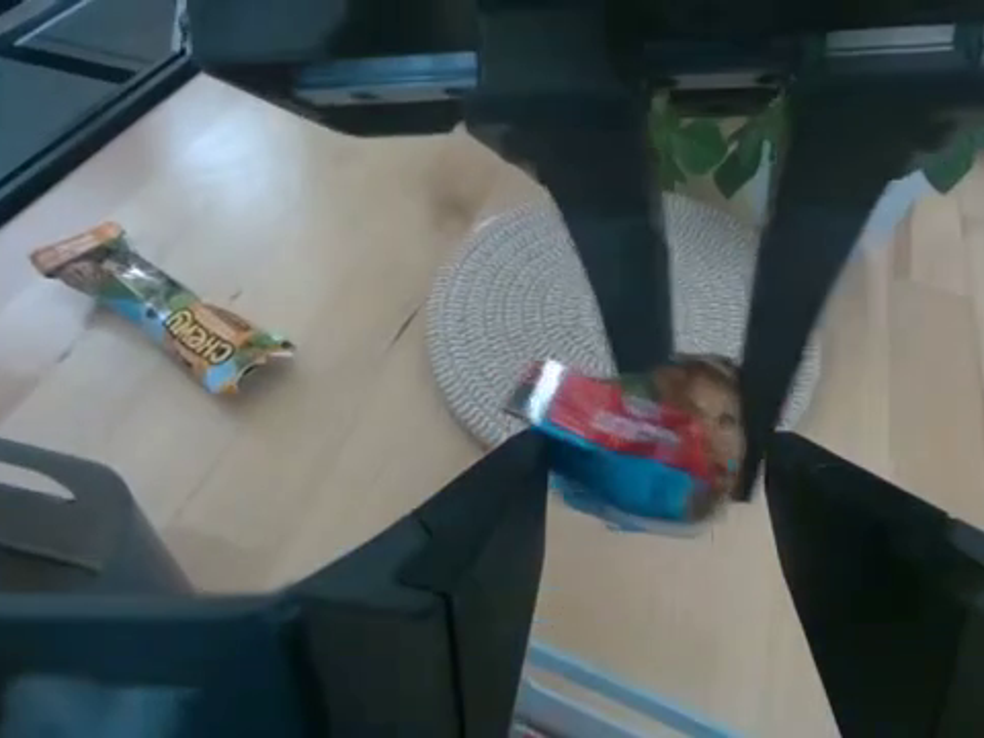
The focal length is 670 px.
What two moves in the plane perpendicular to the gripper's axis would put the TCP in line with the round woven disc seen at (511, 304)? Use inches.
2.1 inches left, 1.2 inches down
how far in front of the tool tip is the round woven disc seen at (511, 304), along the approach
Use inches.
about 9.0 inches
